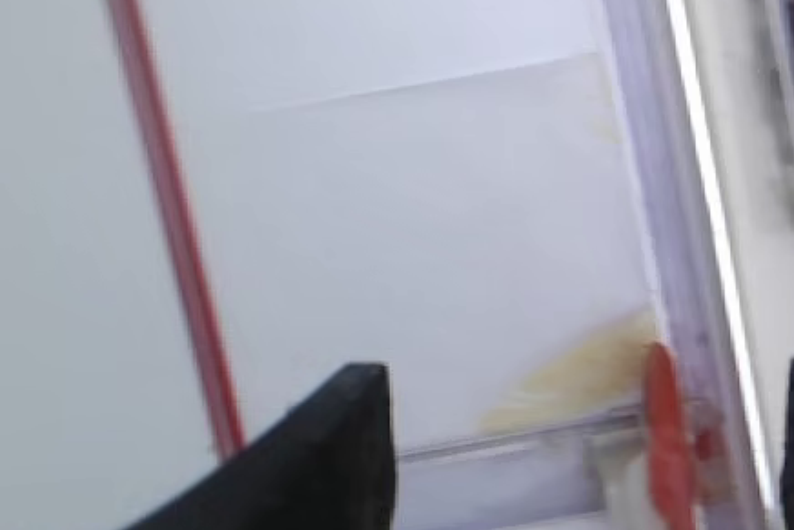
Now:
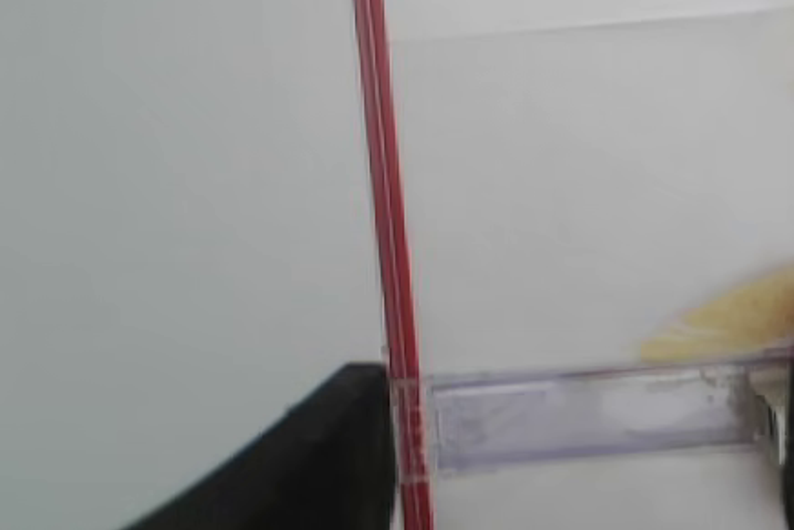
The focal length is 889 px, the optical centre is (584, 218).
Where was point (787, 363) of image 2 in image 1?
[630, 422]
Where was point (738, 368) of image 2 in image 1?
[583, 432]
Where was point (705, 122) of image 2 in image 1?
[515, 184]
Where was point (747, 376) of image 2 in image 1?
[592, 439]
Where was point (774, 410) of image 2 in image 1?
[603, 481]
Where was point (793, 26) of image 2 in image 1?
[591, 76]
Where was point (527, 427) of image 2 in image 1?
hidden
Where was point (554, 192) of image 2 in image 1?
[368, 273]
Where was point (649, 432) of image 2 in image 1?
[499, 506]
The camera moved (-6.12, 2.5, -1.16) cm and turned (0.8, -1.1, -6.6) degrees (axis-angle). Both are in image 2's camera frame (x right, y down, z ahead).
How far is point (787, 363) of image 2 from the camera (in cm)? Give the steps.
Match in image 1: (630, 422)
Lens distortion: small
Without the rotation = (630, 422) rotated by (-0.8, 1.1, 6.6) degrees = (623, 440)
Shift in x = 623 - 787 = -164 px
Pixels from centre = 623 - 584 = 39 px
Depth = (focal length * move right - pixels from centre * move ahead) / shift = (889 * (-6.12) - 39 * (-1.16)) / (-164) = (-5440.68 - (-45.24)) / (-164) = -5395.44 / (-164) = 32.9 cm
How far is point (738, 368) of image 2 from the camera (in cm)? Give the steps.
Match in image 1: (583, 432)
Lens distortion: small
Without the rotation = (583, 432) rotated by (-0.8, 1.1, 6.6) degrees = (575, 445)
Shift in x = 575 - 738 = -163 px
Pixels from centre = 575 - 584 = -9 px
Depth = (focal length * move right - pixels from centre * move ahead) / shift = (889 * (-6.12) - (-9) * (-1.16)) / (-163) = (-5440.68 - 10.44) / (-163) = -5451.12 / (-163) = 33.4 cm
